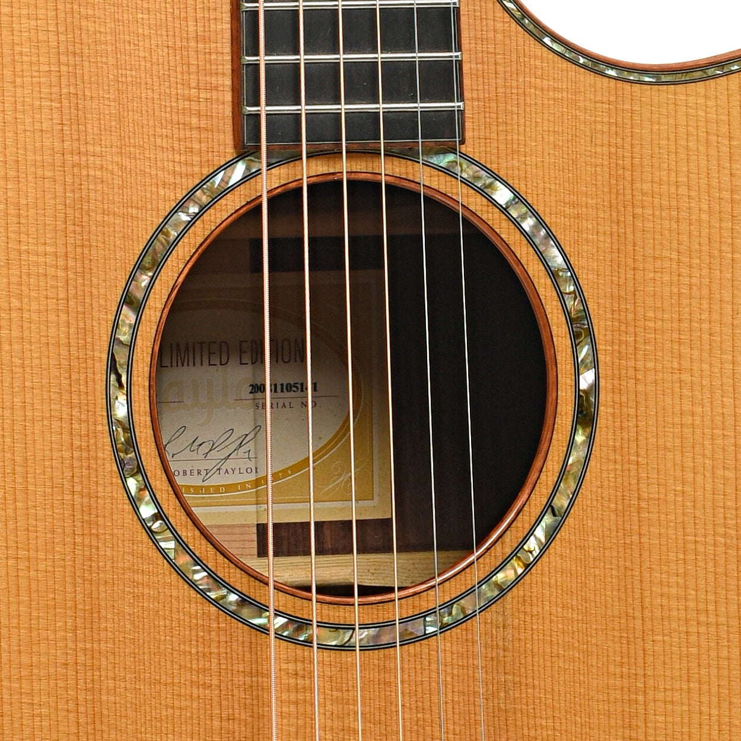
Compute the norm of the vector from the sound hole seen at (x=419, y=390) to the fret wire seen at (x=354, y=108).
Estimated: 75mm.
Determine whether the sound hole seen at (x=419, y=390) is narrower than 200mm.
yes
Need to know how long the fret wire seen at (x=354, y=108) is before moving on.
close to 53mm
